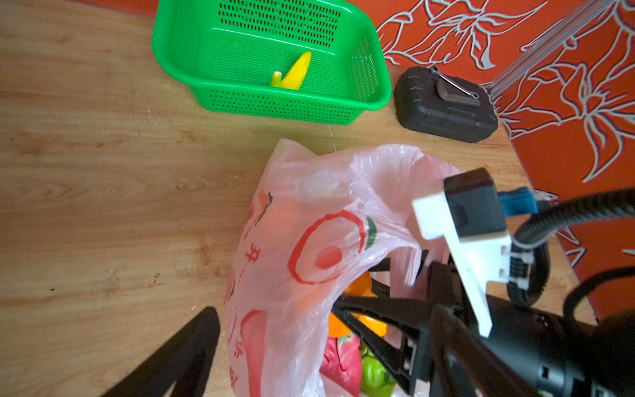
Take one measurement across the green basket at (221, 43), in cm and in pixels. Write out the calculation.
Real size ≈ 37.1 cm
Opposite edges: (158, 62), (384, 62)
Apparent size = 384 − 158 = 226 px
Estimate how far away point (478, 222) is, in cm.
12.7
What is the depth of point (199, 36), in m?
0.425
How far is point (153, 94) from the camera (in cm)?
37.1
